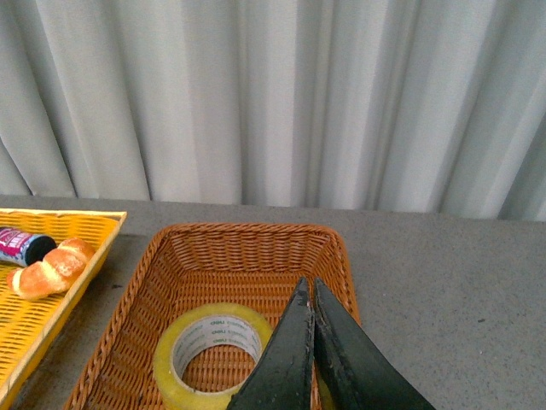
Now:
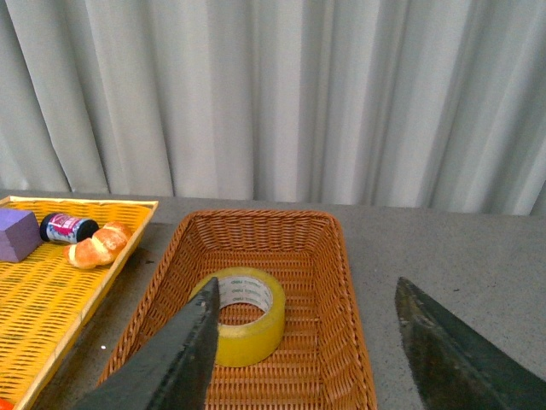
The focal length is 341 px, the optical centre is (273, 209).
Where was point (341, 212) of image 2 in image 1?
[342, 219]
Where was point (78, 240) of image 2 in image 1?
[27, 262]
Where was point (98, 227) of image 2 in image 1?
[54, 245]
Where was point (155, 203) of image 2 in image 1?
[123, 214]
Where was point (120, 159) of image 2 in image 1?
[86, 159]
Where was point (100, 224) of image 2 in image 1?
[57, 239]
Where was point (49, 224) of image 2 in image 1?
out of view
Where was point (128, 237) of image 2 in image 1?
[88, 257]
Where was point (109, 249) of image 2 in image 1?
[63, 276]
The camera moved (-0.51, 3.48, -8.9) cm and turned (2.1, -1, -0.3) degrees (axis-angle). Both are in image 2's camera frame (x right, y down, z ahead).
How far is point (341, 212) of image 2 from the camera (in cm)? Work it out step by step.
Match in image 1: (342, 219)
Lens distortion: small
Without the rotation = (342, 219) rotated by (-2.1, 1, 0.3) degrees = (348, 232)
Disparity in y = 232 - 212 = 20 px
Pixels from centre = 232 - 209 = 23 px
Depth = (focal length × move down - pixels from centre × move ahead) / disparity = (341 × 3.48 - 23 × (-8.9)) / 20 = (1186.68 - (-204.7)) / 20 = 1391.38 / 20 = 69.6 cm
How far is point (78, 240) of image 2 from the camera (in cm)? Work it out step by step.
Match in image 1: (27, 262)
Lens distortion: small
Without the rotation = (27, 262) rotated by (-2.1, 1, 0.3) degrees = (34, 273)
Disparity in x = 34 - 78 = -44 px
Pixels from centre = 34 - 273 = -239 px
Depth = (focal length × move right - pixels from centre × move ahead) / disparity = (341 × (-0.51) - (-239) × (-8.9)) / (-44) = (-173.91 - 2127.1) / (-44) = -2301.01 / (-44) = 52.3 cm
